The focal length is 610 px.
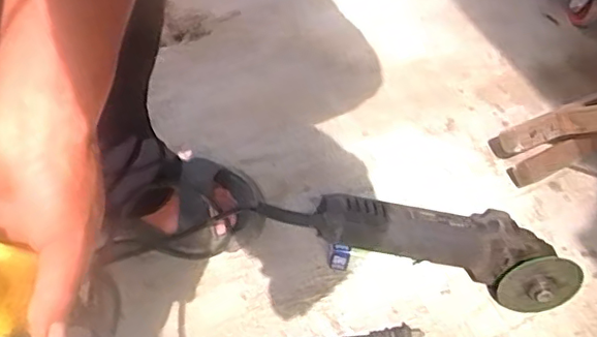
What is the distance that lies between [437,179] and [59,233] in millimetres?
575

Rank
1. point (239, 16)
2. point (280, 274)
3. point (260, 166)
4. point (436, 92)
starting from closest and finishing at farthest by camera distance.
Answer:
point (280, 274)
point (260, 166)
point (436, 92)
point (239, 16)

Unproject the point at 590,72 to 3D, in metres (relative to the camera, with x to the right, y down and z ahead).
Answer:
(0.474, -0.156, 0.997)

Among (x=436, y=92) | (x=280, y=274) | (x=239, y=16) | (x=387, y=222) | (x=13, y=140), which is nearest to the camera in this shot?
(x=13, y=140)

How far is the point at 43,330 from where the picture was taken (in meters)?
0.331

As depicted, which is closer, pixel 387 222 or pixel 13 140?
pixel 13 140

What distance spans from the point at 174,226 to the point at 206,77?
28.9cm

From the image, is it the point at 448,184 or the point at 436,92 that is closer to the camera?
the point at 448,184

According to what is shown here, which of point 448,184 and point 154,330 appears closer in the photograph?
point 154,330

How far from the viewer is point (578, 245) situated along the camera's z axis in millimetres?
769

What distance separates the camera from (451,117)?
0.875 m

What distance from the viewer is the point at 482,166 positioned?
832 millimetres

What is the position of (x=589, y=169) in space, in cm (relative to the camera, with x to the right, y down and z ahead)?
(40.2, 0.1, 84.9)

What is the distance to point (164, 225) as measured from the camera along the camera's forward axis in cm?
70.6

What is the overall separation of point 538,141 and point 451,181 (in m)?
0.121

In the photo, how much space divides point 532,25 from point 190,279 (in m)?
0.750

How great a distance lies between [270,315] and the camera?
27.29 inches

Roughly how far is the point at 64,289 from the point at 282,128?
53.8cm

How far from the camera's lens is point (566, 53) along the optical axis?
1018 millimetres

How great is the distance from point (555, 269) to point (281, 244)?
30.7cm

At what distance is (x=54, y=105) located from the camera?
32.0 cm

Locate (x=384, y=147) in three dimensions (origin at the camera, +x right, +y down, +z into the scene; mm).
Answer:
(118, -29, 833)

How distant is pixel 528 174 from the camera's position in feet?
2.589
